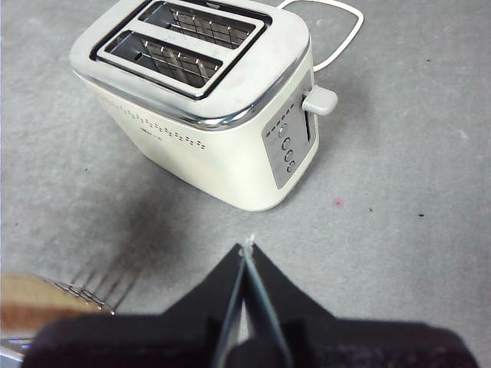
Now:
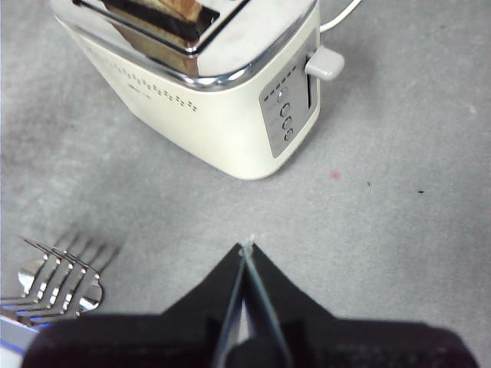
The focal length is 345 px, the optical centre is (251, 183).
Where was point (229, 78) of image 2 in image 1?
[234, 118]
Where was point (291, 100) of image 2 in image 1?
[291, 135]
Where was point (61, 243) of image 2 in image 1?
[77, 281]
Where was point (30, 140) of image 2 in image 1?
[46, 185]
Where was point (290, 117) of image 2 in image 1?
[291, 150]
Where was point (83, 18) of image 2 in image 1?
[100, 72]
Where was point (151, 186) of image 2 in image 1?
[162, 222]
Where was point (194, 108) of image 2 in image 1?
[202, 146]
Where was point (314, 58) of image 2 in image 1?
[310, 96]
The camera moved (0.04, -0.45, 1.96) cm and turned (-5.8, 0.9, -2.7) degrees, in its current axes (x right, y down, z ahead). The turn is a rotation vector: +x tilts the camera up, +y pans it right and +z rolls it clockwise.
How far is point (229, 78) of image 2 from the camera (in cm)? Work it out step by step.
In image 1: (234, 118)
Lens distortion: small
With the camera's turn undone = (234, 118) rotated by (5.8, -0.9, 2.7) degrees = (232, 80)
Parallax in x = 232 − 229 = 3 px, too small to triangulate
Depth ≈ 25.7 cm
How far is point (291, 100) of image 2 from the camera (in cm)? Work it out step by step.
In image 1: (291, 135)
Lens distortion: small
With the camera's turn undone = (291, 135) rotated by (5.8, -0.9, 2.7) degrees = (289, 101)
Parallax in x = 289 − 291 = -2 px, too small to triangulate
Depth ≈ 32.5 cm
